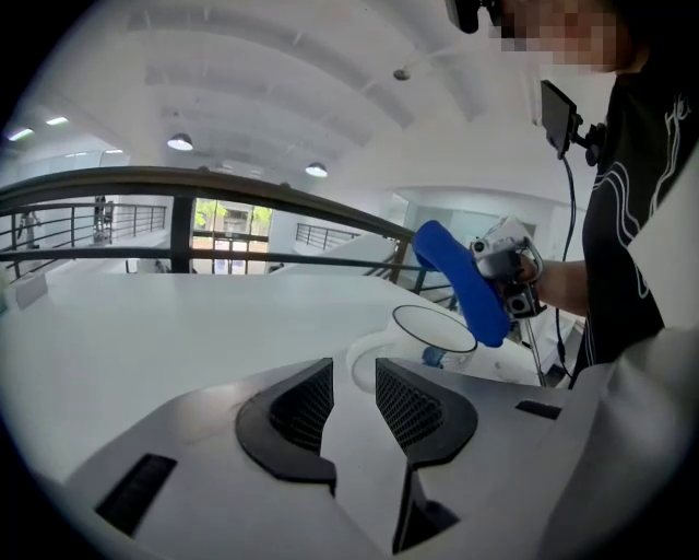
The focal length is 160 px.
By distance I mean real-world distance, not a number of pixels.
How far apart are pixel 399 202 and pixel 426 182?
1716 millimetres

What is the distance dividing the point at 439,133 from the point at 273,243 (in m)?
6.95

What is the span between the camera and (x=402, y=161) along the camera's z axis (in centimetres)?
320.1

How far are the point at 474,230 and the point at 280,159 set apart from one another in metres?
6.49

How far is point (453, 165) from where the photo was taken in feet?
7.99

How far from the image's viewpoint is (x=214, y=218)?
15.226 ft

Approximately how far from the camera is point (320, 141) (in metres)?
3.90

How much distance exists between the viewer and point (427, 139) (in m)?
2.66

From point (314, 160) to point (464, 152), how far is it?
180.40 inches

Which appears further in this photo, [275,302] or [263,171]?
[263,171]

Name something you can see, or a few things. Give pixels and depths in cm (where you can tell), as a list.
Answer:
- cloth (465, 279): 14.8 cm
- mug (434, 328)

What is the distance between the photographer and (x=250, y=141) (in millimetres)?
3665

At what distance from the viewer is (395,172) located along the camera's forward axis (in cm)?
338.7

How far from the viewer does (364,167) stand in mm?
4069

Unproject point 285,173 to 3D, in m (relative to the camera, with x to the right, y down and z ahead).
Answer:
(-2.611, -4.022, 5.480)

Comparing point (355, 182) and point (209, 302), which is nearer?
point (209, 302)

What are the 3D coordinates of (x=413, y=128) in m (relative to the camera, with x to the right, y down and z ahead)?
(1.332, -3.336, 2.822)

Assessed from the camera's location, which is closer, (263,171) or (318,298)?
(318,298)
